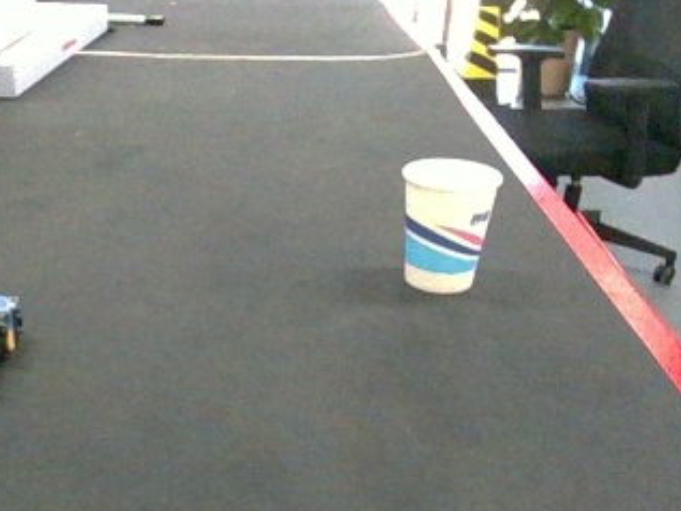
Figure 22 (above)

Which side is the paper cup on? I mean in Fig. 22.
right
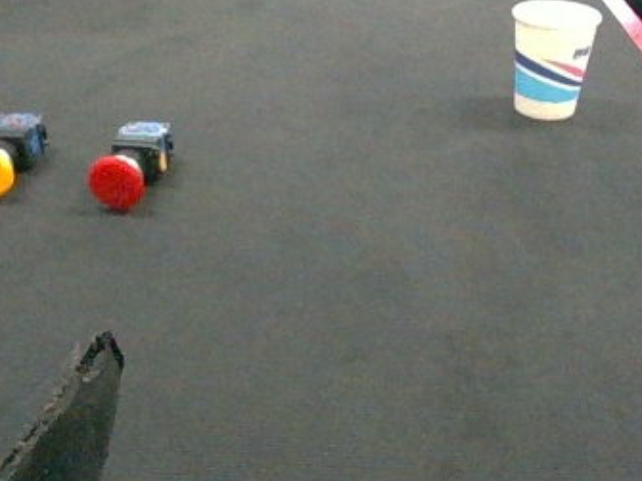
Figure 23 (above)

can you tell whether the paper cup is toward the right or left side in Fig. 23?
right
